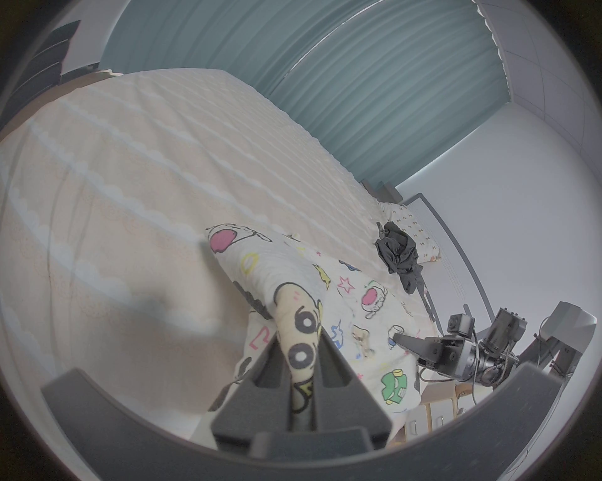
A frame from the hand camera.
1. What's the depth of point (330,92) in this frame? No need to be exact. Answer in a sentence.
The z-distance from the camera to point (330,92) is 0.97 m.
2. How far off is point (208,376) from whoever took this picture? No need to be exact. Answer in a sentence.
In this image, the depth of point (208,376) is roughly 0.09 m.
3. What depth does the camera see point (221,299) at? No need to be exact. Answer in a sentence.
The depth of point (221,299) is 0.13 m.
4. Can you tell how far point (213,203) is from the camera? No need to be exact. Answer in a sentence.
From the viewpoint of this photo, point (213,203) is 0.18 m away.
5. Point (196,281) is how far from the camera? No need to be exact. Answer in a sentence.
Point (196,281) appears at a camera distance of 0.13 m.
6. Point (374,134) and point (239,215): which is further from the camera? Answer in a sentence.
Given point (374,134) and point (239,215), the farther one from the lens is point (374,134).
